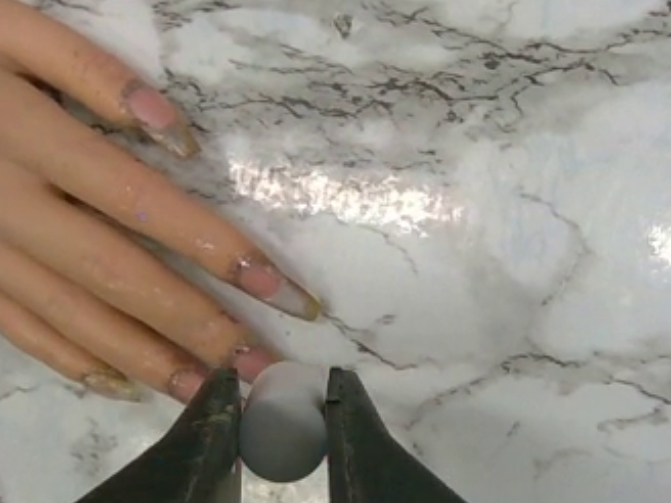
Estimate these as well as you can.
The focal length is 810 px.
Input: distance from camera to the spot at pixel <86, 66> in centimetres?
Output: 22 cm
Input: For this image, is the spot at pixel <37, 303> less than 42 cm away from the camera?
Output: Yes
Input: Work out how far the spot at pixel <336, 193> is from the camera's viewpoint. Measure in centimetres.
Output: 22 cm
Input: How far away from the viewer does the spot at pixel <5, 164> sit in centimetres?
Output: 21 cm
Input: Can you measure the spot at pixel <37, 303> to the spot at pixel <416, 86> in centimetres?
Output: 12 cm
Input: how far is it the spot at pixel <336, 193> to the spot at pixel <86, 66>
Measure in centimetres.
Output: 8 cm
